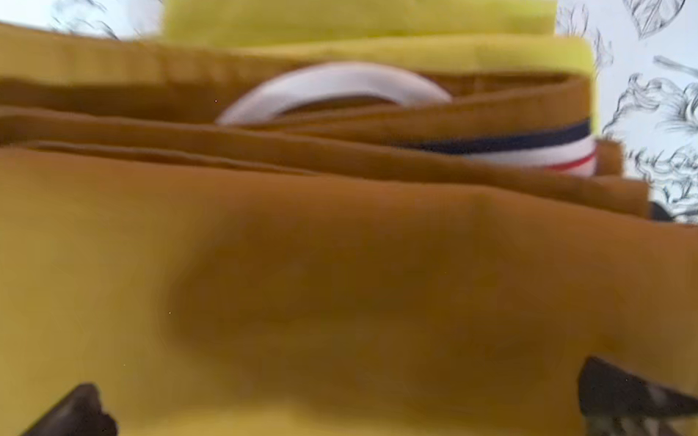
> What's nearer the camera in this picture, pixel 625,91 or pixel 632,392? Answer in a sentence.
Comparing pixel 625,91 with pixel 632,392, the nearer to the camera is pixel 632,392.
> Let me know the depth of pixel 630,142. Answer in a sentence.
The z-distance from the camera to pixel 630,142 is 31.3 centimeters.
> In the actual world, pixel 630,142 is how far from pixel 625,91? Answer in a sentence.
The vector from pixel 630,142 to pixel 625,91 has a length of 3.2 centimeters.
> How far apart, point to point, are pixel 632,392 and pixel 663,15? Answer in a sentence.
Pixel 663,15 lies at a distance from pixel 632,392 of about 31.9 centimeters.
